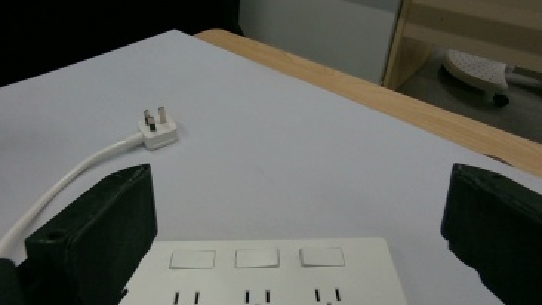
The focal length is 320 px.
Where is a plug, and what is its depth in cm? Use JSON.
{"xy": [159, 131], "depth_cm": 33.8}
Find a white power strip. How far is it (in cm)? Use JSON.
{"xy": [311, 285], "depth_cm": 20.4}
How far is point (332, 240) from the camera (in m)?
0.230
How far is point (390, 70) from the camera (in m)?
1.435
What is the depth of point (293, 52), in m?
1.625
